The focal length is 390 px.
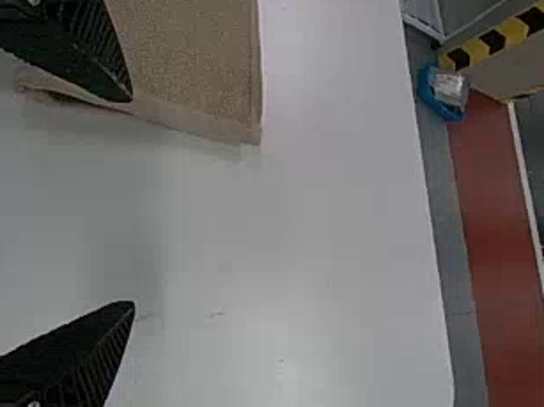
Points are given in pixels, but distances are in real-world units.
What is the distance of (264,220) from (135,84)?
135 millimetres

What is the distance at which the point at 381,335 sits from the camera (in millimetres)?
350

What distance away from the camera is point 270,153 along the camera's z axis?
32.0 centimetres

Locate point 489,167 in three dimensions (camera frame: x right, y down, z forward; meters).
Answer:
(1.345, -0.225, 2.308)

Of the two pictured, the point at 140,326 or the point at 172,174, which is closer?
the point at 140,326

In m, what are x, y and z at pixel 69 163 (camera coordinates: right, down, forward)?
(-0.120, -0.024, 0.233)

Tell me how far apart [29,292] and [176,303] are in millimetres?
82

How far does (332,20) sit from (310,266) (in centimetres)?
26.0

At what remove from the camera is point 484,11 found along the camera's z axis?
1.924m

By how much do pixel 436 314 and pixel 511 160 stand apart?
8.497 ft

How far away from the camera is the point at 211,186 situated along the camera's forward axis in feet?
0.932

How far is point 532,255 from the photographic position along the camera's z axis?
94.45 inches

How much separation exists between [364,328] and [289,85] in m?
0.228

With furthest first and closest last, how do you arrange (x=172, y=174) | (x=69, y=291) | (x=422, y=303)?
(x=422, y=303) > (x=172, y=174) > (x=69, y=291)

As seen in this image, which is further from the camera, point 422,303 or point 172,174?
point 422,303

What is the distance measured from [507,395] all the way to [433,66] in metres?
1.749

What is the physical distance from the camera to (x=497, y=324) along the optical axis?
6.514ft

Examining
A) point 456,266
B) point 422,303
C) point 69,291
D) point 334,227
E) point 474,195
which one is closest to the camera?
point 69,291

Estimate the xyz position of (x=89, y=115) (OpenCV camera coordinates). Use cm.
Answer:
(-11.4, -5.5, 24.4)

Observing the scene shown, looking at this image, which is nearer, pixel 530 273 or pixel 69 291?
pixel 69 291

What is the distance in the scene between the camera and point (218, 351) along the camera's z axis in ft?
0.861

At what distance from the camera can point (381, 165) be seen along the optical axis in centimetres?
39.7

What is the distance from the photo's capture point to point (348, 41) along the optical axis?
0.408 m
